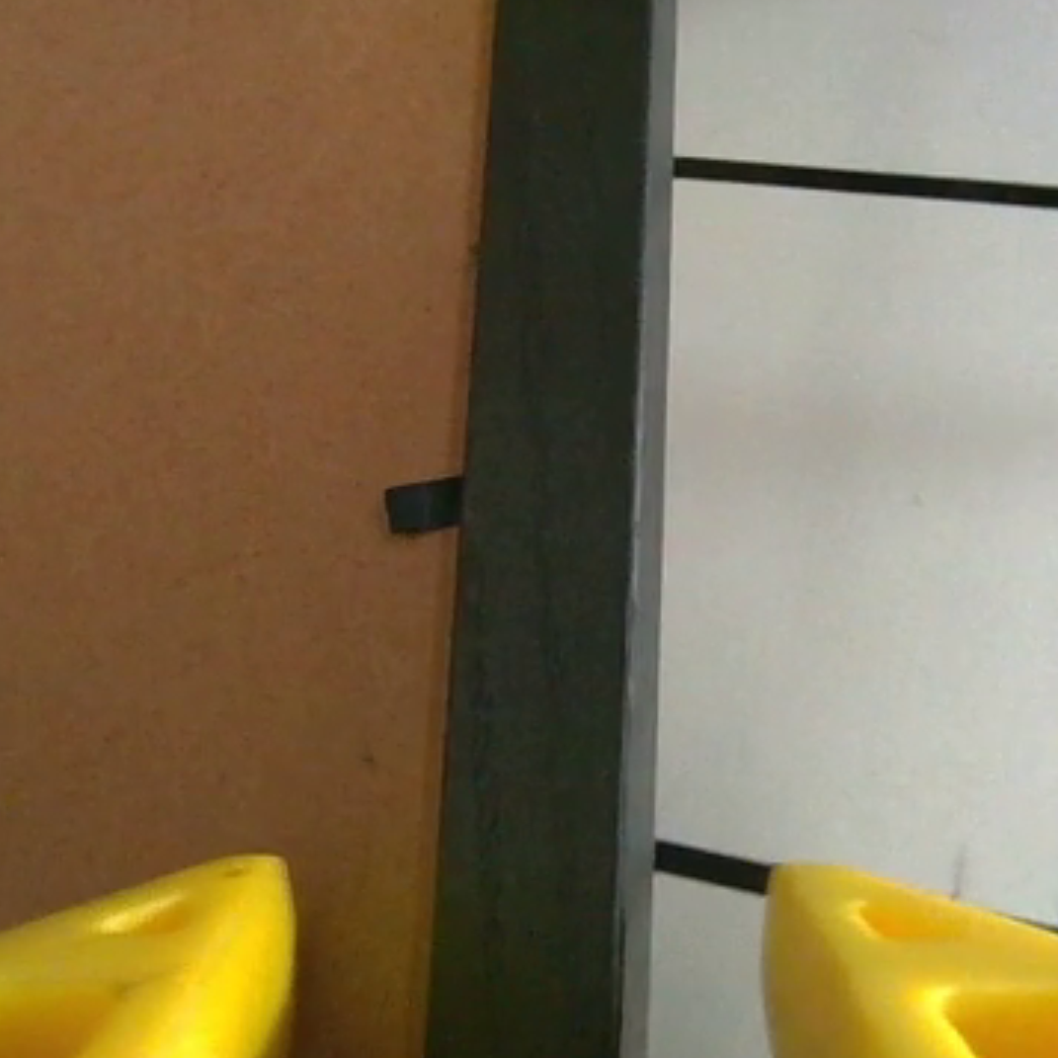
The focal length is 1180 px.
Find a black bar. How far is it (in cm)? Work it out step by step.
Pixel: (546, 843)
Edge pixels: (468, 482), (658, 490)
Size in the image = √((658 - 468)² + (490 - 482)²) = 190 px
Real size ≈ 1.5 cm
Distance from the camera = focal length · real size / size in the image = 1180 · 1.5 / 190 = 9.3 cm
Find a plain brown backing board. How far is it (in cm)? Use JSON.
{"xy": [25, 226], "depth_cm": 11.8}
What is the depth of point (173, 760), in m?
0.098
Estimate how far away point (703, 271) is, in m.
0.169
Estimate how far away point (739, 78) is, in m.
0.180
